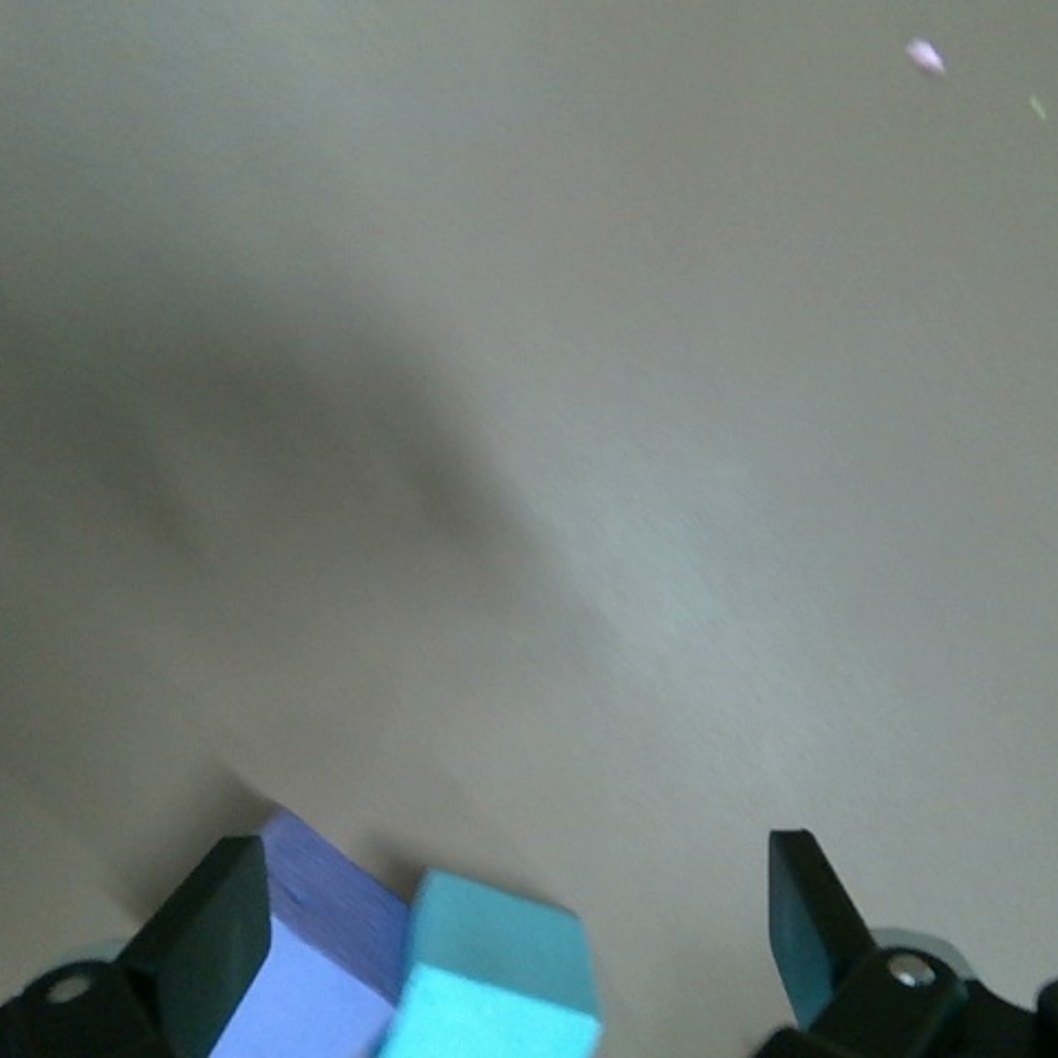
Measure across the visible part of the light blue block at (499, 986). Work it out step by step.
Actual size ≈ 6.5 cm
Opposite edges: (407, 963), (599, 1012)
Size in the image = √((599 - 407)² + (1012 - 963)²) = 198 px
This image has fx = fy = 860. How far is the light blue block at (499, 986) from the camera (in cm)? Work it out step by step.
Distance from the camera = focal length × actual size / size in the image = 860 × 6.5 / 198 = 28.2 cm
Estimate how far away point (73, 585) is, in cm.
28.4
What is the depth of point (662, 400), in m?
0.302
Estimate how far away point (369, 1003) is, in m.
0.260
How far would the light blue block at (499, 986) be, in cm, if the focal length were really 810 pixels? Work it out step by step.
Distance from the camera = focal length × actual size / size in the image = 810 × 6.5 / 198 = 26.6 cm
